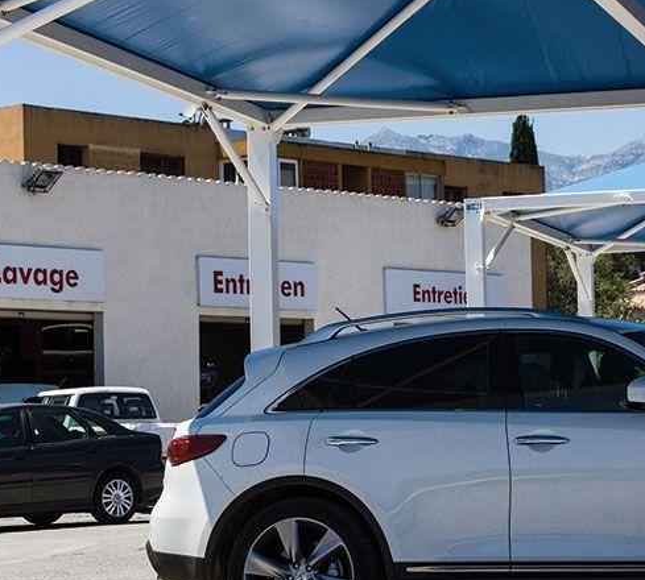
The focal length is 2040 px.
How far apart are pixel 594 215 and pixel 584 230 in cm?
175

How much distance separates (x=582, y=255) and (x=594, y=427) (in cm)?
2104

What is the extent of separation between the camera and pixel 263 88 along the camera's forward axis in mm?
16649

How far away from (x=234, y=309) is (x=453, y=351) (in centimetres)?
3098

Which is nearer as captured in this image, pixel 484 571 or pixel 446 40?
pixel 484 571

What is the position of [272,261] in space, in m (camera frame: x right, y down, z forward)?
(-0.41, -0.23, 16.80)

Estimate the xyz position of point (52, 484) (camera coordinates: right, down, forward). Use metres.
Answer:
(-3.31, 2.38, 25.25)

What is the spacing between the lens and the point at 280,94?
1677 cm

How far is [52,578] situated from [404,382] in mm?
7124

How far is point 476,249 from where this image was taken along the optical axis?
25088 mm

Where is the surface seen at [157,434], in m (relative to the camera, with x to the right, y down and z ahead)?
(-2.30, 2.01, 28.69)

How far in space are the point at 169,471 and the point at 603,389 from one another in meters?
2.37

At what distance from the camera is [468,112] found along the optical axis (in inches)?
707

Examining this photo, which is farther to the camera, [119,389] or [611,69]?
[119,389]

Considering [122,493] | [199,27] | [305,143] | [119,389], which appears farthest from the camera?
[305,143]

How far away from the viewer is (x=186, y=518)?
10.7 meters

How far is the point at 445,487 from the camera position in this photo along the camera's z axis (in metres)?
10.4

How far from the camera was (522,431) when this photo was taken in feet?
34.0

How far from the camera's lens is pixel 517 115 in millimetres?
18011

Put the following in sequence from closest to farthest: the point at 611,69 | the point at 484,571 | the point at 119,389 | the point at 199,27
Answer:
1. the point at 484,571
2. the point at 199,27
3. the point at 611,69
4. the point at 119,389

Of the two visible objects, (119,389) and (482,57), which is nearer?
(482,57)

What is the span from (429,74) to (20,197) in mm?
20371

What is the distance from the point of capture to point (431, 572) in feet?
33.9
